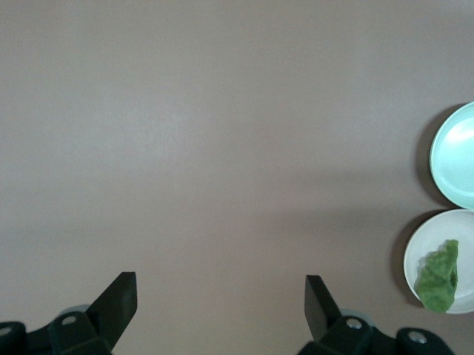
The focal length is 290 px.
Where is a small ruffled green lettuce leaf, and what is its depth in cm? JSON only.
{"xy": [437, 284], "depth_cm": 51.6}
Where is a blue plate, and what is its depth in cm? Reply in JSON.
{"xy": [452, 159], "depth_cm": 51.7}
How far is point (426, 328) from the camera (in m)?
0.56
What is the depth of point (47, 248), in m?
0.55
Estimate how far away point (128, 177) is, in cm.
53.6
